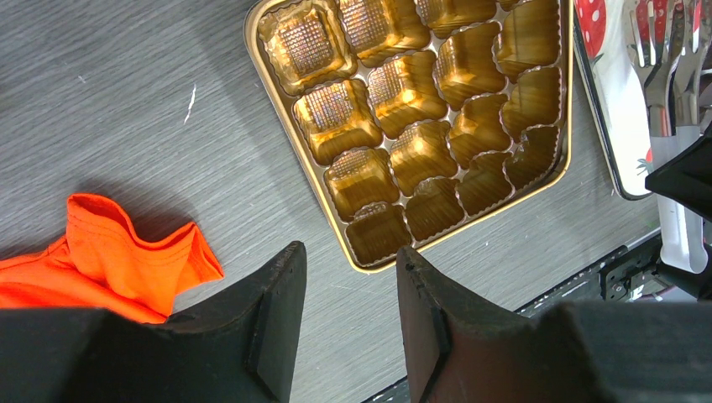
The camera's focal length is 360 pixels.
Question: Would pulling the orange cloth located at (105, 269) to the left bring it closer to the centre of the photo?
Answer: No

Question: To protect a centred gripper from the orange cloth located at (105, 269), on which side should a bumper pad go, left or right?
Answer: Left

